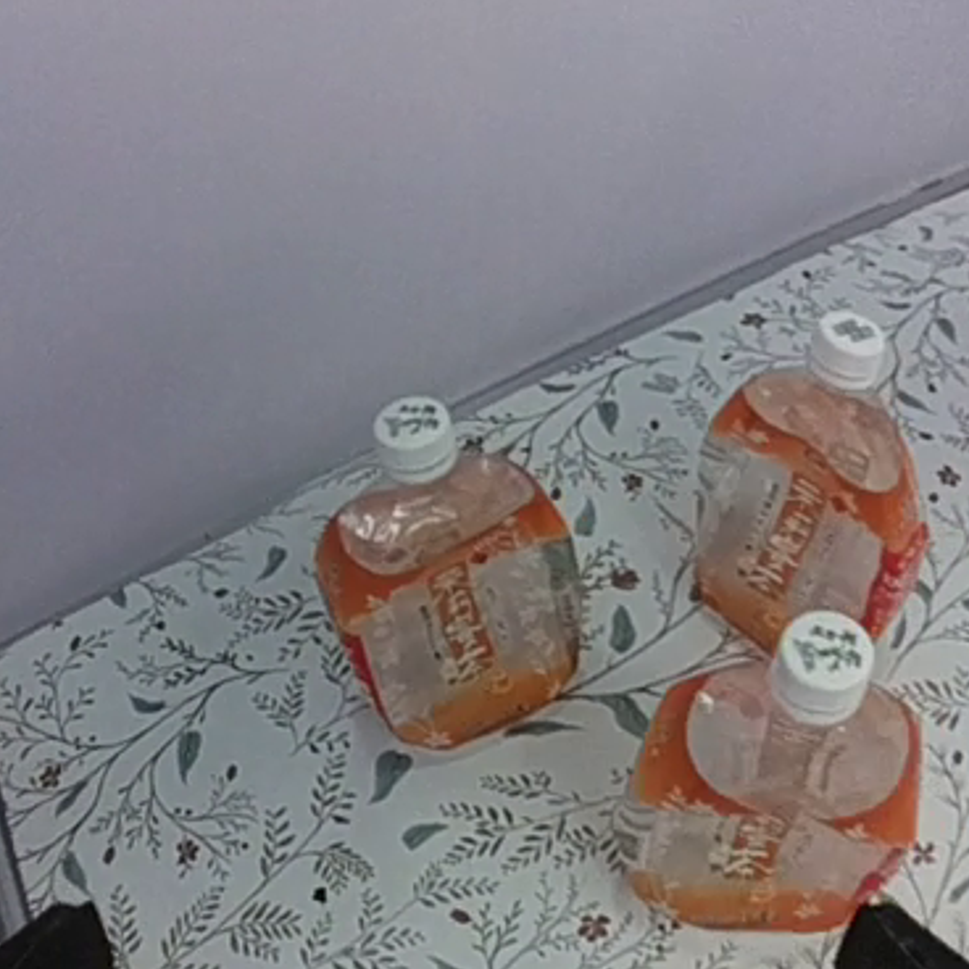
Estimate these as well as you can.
If this image were projected onto a thin screen and watched from in front of the screen, would the orange-drink bottle seen at [812, 522] appear to the left or right of the white cap seen at [414, 427]? Answer in JSON.
Answer: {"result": "right"}
If I put my fingers on the left side of the orange-drink bottle seen at [812, 522], from the camera's view, are they between the orange-drink bottle seen at [812, 522] and the white cap seen at [414, 427]? Answer in JSON.
Answer: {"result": "yes"}
